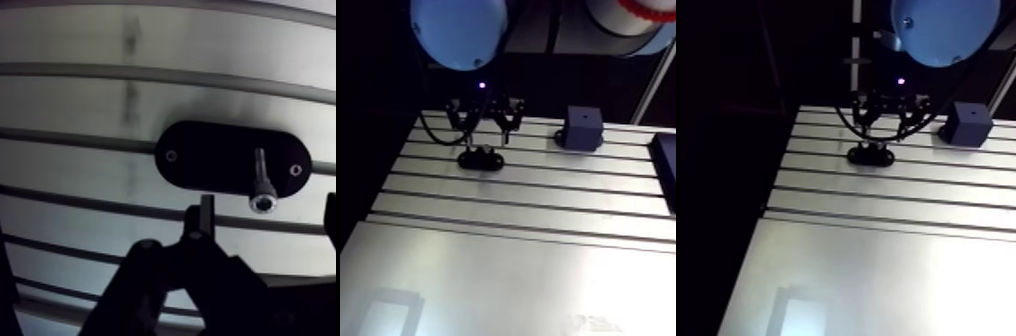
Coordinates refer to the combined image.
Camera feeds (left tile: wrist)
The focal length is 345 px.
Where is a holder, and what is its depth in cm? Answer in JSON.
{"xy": [233, 170], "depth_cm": 21.8}
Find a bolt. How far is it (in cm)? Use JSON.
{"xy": [261, 179], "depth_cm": 19.3}
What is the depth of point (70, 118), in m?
0.225
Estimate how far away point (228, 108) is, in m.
0.220
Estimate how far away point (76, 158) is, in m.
0.237
